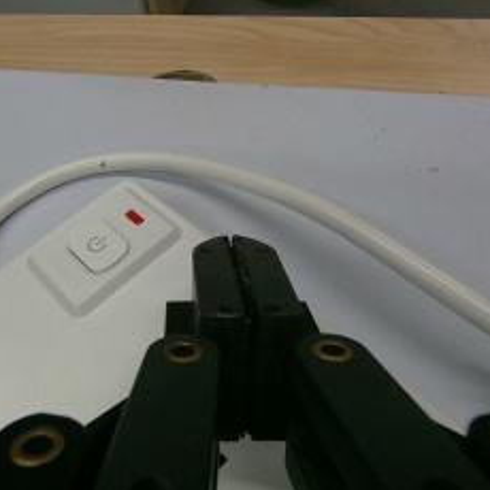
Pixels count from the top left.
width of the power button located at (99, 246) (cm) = 1.3
